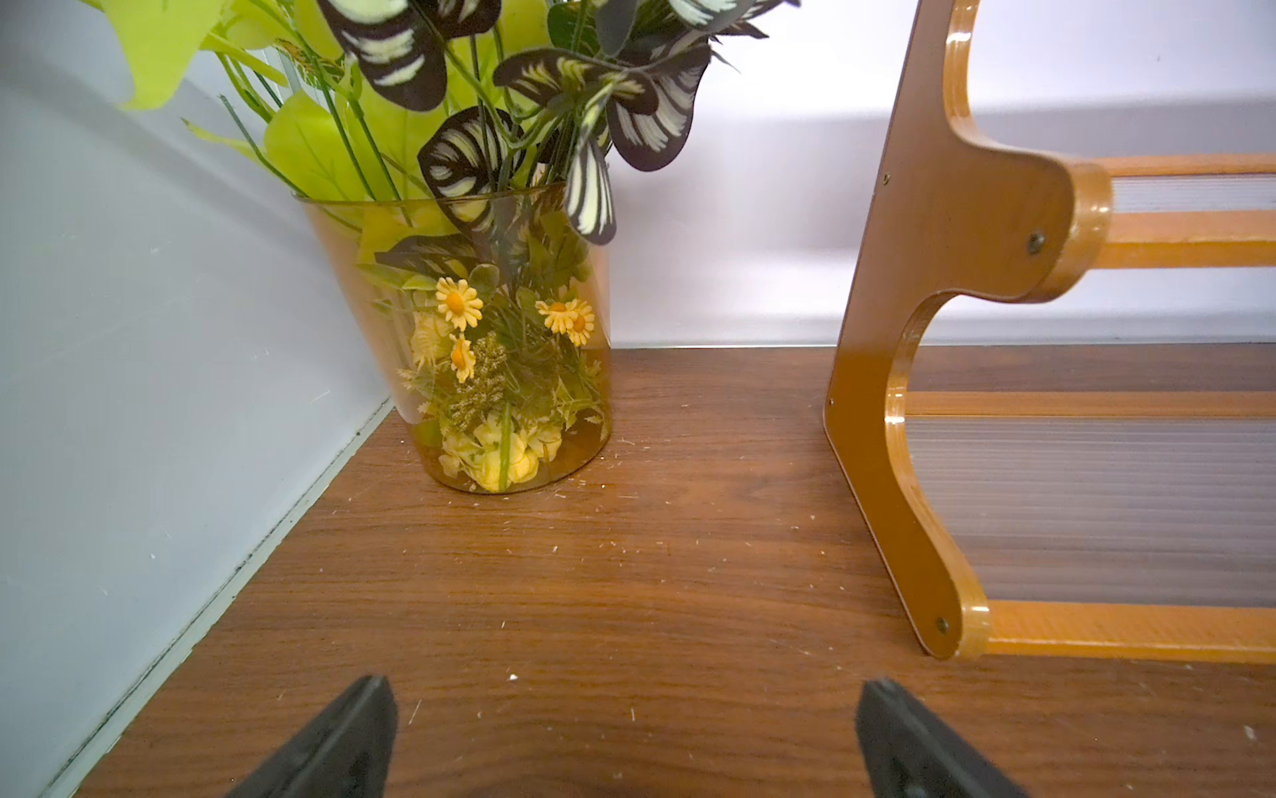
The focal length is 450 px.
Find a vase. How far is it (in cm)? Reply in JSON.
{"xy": [472, 280], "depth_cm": 22.4}
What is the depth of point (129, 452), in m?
0.236
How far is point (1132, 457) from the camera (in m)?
0.296
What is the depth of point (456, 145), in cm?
18.5
